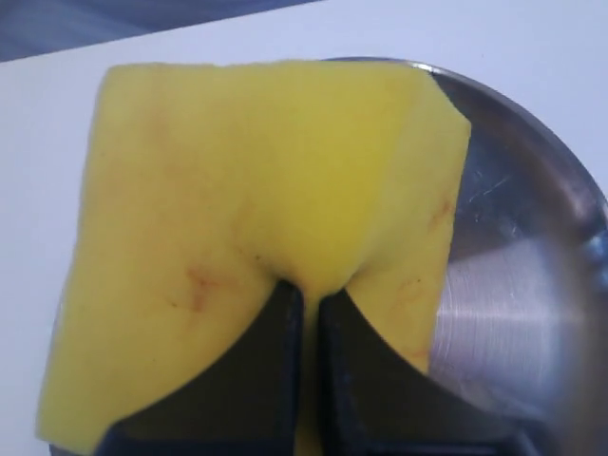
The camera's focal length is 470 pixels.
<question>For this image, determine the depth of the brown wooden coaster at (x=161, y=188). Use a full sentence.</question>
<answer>I can't answer that: there isn't a brown wooden coaster in the photo.</answer>
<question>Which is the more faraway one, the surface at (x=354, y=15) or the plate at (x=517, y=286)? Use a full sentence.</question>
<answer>From the camera's viewpoint, the farther of the surface at (x=354, y=15) and the plate at (x=517, y=286) is the surface at (x=354, y=15).</answer>
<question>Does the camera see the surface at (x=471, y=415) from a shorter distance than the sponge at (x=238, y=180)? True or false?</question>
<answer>True.</answer>
